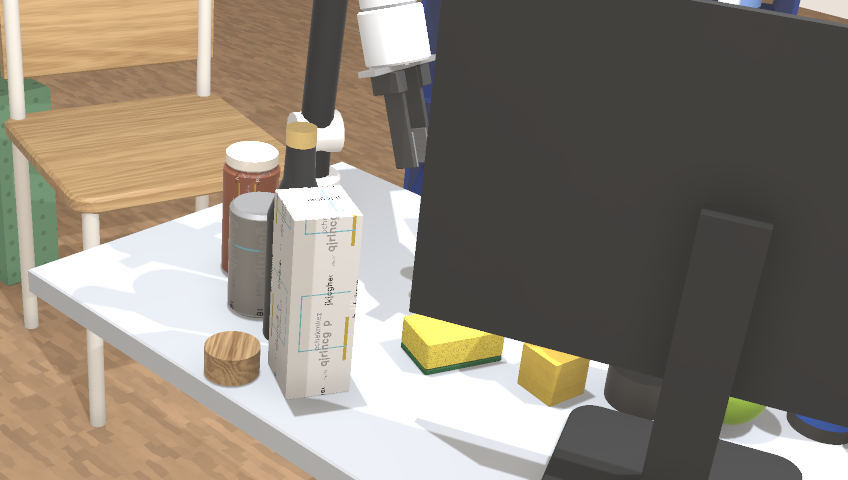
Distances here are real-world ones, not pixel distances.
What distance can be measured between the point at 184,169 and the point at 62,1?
41.3 centimetres

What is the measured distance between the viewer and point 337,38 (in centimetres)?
138.5

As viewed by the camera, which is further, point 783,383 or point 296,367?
point 296,367

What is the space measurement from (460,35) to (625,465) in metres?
0.42

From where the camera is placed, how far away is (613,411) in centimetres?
111.5

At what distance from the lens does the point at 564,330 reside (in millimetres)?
1000

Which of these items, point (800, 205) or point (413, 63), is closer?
point (800, 205)

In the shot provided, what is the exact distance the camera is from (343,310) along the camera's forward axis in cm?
107.4

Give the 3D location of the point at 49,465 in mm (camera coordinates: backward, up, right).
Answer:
(-1985, -390, -648)

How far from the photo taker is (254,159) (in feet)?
4.04

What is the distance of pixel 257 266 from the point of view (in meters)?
1.19

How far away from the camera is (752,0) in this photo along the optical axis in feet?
7.96

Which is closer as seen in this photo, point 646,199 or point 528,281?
point 646,199

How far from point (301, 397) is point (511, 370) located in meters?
0.22

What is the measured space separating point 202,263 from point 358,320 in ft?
0.69

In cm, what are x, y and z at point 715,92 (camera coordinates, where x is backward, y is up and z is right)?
(-87.4, 11.2, 22.2)

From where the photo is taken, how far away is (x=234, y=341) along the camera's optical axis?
112.6cm
